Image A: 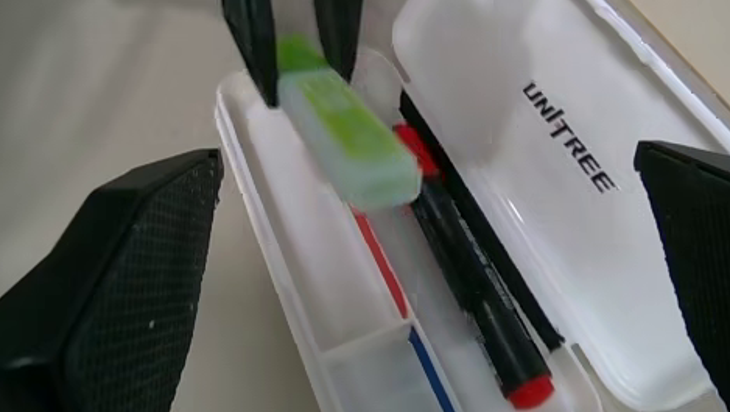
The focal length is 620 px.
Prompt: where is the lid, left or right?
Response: Right.

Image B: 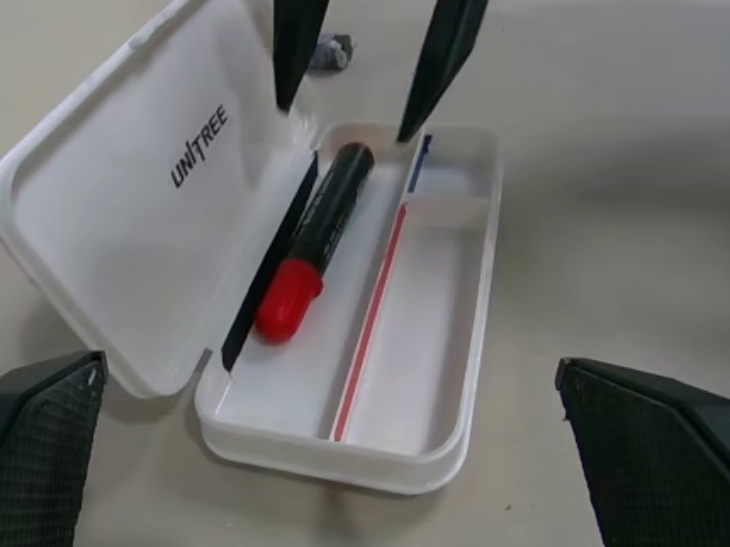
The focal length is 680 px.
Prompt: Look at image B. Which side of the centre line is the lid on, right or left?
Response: Left.

